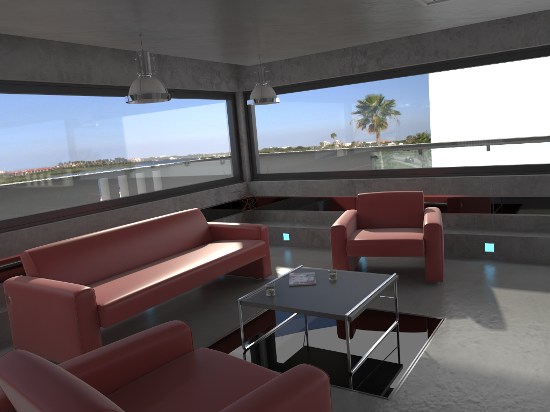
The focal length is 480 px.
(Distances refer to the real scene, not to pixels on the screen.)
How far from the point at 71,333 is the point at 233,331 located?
1.34 m

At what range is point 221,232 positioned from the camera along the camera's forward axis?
19.1 ft

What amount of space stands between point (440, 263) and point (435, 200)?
1.62 metres

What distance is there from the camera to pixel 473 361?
336 cm

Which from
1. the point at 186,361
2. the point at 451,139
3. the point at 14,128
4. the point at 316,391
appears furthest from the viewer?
the point at 451,139

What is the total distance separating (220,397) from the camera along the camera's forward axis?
2201mm

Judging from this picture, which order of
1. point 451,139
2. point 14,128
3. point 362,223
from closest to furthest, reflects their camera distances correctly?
point 14,128 < point 362,223 < point 451,139

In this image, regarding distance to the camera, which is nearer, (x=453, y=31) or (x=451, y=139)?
(x=453, y=31)

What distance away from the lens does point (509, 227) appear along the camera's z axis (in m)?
5.93

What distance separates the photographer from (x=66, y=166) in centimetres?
539

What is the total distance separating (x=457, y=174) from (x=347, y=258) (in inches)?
84.5

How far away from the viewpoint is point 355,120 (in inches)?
275

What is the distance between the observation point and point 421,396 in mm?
2978

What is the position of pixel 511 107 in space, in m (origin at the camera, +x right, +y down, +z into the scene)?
(2.91, -1.22, 5.86)

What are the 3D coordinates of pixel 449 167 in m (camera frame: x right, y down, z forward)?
(2.34, -0.52, 6.38)

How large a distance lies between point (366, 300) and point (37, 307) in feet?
8.49

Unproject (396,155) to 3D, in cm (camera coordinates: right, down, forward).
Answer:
(172, -71, 675)

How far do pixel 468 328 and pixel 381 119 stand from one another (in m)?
3.63

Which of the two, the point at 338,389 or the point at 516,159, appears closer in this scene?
the point at 338,389

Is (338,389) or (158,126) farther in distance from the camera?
(158,126)

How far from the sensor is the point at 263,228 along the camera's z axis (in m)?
5.57

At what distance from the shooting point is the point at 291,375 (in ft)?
6.63

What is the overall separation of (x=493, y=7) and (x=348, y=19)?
50.9 inches
